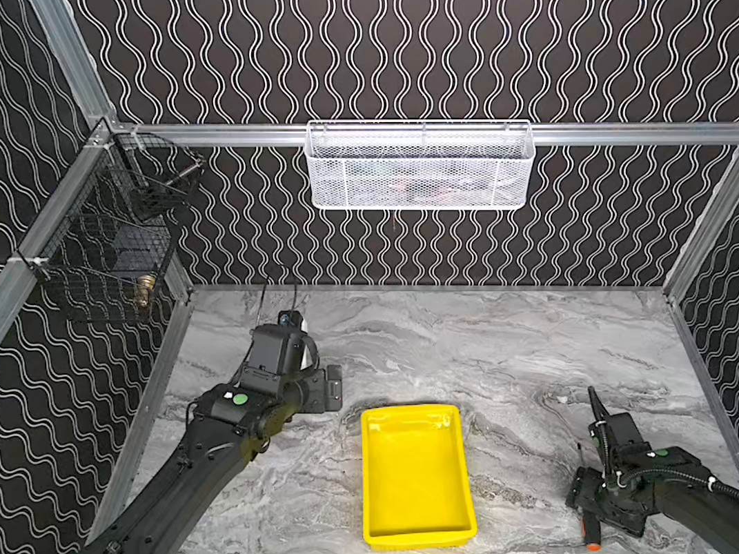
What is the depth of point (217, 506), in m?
0.900
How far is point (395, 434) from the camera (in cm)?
99.8
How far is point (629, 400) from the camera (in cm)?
103.8
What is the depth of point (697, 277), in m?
1.183
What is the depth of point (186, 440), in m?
0.523
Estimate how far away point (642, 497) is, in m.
0.643
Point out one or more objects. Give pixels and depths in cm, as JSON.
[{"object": "aluminium corner frame post", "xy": [721, 212], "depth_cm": 106.7}]
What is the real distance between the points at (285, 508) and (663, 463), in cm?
60.5
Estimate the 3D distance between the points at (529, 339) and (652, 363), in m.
0.260
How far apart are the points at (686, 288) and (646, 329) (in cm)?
18.2
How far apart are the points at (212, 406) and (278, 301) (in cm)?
67.2
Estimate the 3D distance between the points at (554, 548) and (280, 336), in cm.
58.6
